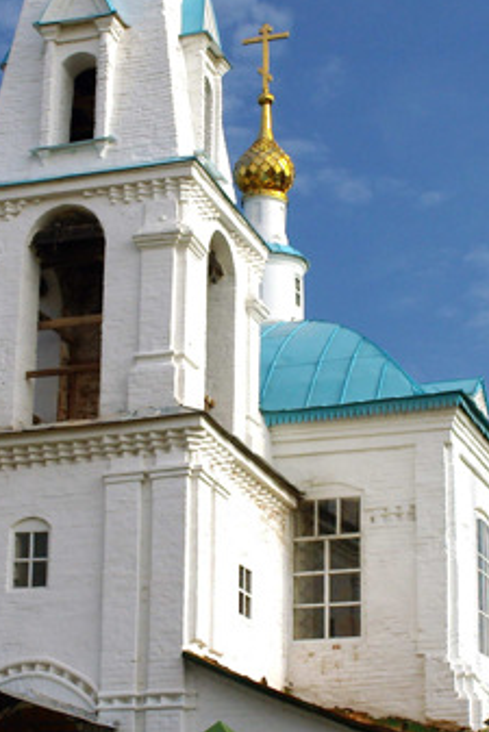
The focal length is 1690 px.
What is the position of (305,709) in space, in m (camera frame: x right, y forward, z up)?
(0.66, 18.77, -3.74)

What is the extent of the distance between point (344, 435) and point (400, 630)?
113 inches

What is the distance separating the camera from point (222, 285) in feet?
79.2

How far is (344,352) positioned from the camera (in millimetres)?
25356

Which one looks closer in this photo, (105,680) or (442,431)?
(105,680)

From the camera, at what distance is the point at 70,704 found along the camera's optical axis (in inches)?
785

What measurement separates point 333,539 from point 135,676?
4.86m

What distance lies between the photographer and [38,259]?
23.0 m

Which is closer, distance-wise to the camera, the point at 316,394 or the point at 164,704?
the point at 164,704

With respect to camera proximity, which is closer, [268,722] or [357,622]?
[268,722]

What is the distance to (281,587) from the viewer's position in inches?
916

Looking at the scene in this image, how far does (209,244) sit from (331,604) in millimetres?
5195

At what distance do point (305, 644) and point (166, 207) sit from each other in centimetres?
625

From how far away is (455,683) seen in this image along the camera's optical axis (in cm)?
2219

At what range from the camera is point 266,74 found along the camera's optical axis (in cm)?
3285

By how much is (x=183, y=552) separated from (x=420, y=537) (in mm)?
4389

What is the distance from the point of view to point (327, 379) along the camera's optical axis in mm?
24795

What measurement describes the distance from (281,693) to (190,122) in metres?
8.18

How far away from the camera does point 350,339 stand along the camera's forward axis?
1012 inches

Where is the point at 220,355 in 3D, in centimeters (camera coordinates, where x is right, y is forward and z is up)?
(-34, 2386, 16)

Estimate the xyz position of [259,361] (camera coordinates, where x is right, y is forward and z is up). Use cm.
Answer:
(23, 2544, 7)
